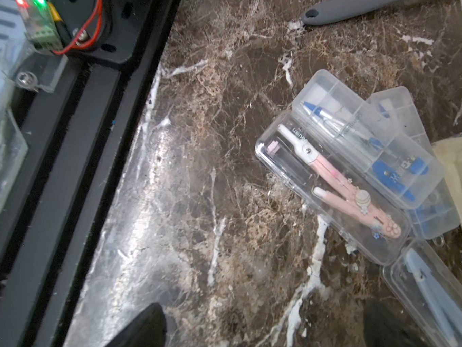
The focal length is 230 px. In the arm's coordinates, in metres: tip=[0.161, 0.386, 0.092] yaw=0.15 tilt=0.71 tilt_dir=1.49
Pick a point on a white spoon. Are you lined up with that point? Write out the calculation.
White spoon: at (332, 11)
Going straight down, the gripper lands at: (243, 279)
Error right in the image ≈ 0.078 m
Error up in the image ≈ 0.229 m
Image right, in the arm's axes = (cos(yaw), sin(yaw)) = (cos(0.15), sin(0.15)) = (0.989, 0.149)
Image up, in the arm's axes = (-sin(yaw), cos(yaw)) = (-0.149, 0.989)
Move = error right · image right + error up · image up = 0.078 · (0.989, 0.149) + 0.229 · (-0.149, 0.989) = (0.043, 0.238) m
Goal = tip + move = (0.161, 0.386) + (0.043, 0.238) = (0.204, 0.624) m
Length of the move = √(0.043² + 0.238²) = 0.242 m
Lined up (within 0.02 m)? 0.242 ≥ 0.02, so no
